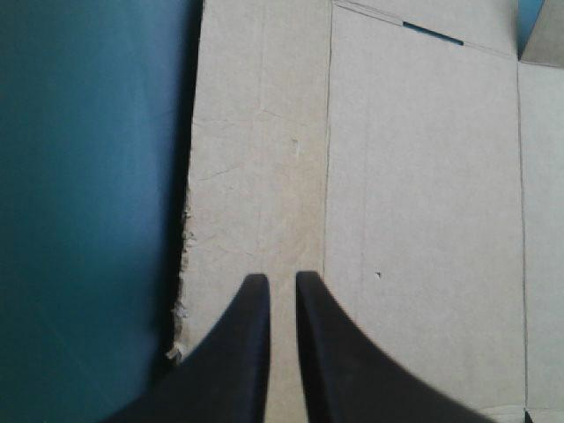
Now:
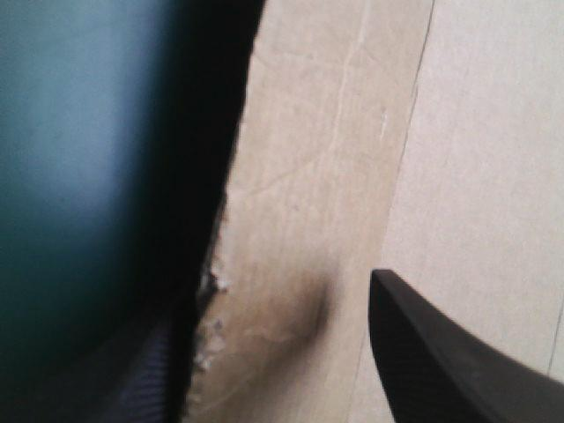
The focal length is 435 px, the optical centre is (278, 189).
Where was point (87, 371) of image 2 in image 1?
on the gripper
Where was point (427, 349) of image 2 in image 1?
on the gripper
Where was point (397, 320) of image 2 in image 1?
on the gripper
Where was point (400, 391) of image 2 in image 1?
on the gripper
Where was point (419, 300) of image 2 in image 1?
on the gripper
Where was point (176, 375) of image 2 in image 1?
on the gripper
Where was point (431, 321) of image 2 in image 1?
on the gripper
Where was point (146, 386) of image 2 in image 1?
on the gripper
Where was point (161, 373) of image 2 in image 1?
on the gripper
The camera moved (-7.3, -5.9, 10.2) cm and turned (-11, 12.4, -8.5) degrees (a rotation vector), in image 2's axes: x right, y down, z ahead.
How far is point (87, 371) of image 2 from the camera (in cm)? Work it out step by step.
In image 1: it moves with the camera, so can't triangulate
Depth by eye ≈ 7.5 cm
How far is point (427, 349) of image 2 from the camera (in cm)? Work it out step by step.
In image 1: it moves with the camera, so can't triangulate
Depth by eye ≈ 7.8 cm
